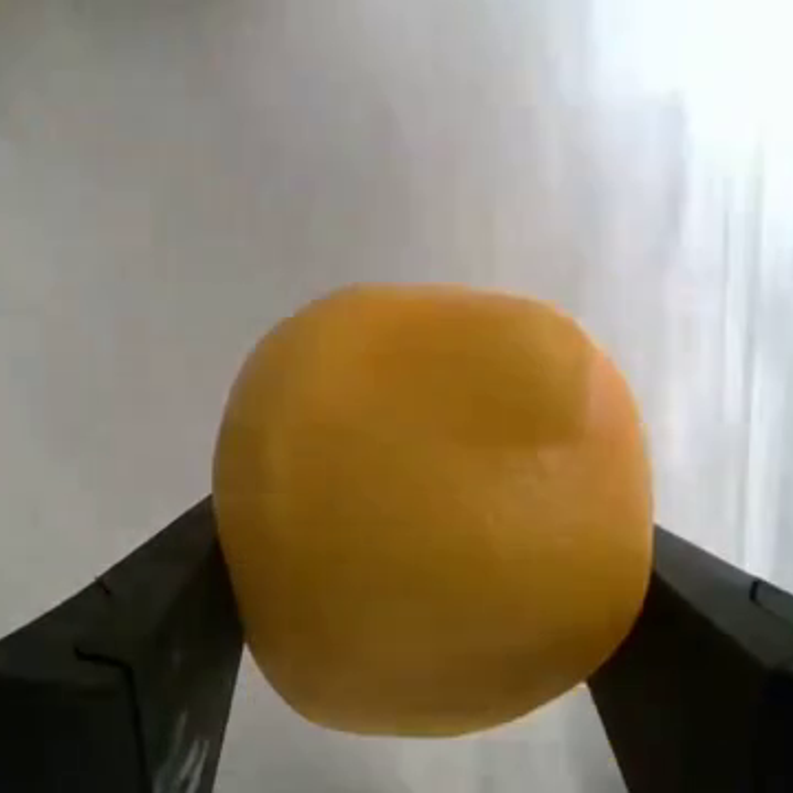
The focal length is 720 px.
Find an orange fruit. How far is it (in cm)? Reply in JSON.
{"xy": [435, 507], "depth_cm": 7.0}
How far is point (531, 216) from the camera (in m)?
0.194
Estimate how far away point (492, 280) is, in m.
0.203
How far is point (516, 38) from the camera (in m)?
0.178
